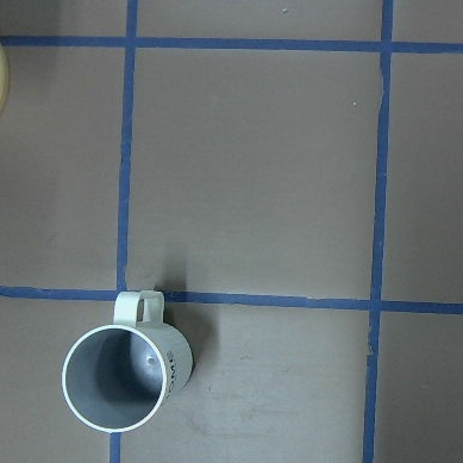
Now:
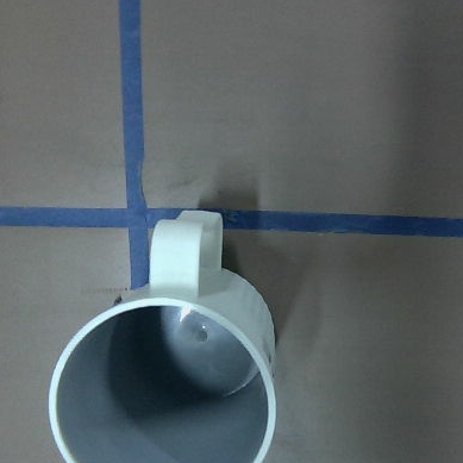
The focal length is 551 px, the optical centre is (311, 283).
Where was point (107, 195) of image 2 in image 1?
[106, 283]
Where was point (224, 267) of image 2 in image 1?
[165, 322]
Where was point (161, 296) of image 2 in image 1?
[119, 324]
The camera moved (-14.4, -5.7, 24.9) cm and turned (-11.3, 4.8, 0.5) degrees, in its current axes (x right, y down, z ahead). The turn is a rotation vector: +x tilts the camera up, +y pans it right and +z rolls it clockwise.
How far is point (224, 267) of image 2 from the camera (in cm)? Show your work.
Same point in image 1: (165, 322)
Lens distortion: small
With the camera's turn undone = (165, 322) rotated by (11.3, -4.8, -0.5) degrees = (113, 214)
Disparity in x = 113 - 224 = -111 px
Pixels from centre = 113 - 311 = -198 px
Depth = (focal length * move right - pixels from centre * move ahead) / disparity = (551 * (-14.4) - (-198) * 24.9) / (-111) = (-7934.4 - (-4930.2)) / (-111) = -3004.2 / (-111) = 27.1 cm
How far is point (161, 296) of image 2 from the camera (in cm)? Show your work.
Same point in image 1: (119, 324)
Lens distortion: small
With the camera's turn undone = (119, 324) rotated by (11.3, -4.8, -0.5) degrees = (64, 216)
Disparity in x = 64 - 161 = -97 px
Pixels from centre = 64 - 311 = -247 px
Depth = (focal length * move right - pixels from centre * move ahead) / disparity = (551 * (-14.4) - (-247) * 24.9) / (-97) = (-7934.4 - (-6150.3)) / (-97) = -1784.1 / (-97) = 18.4 cm
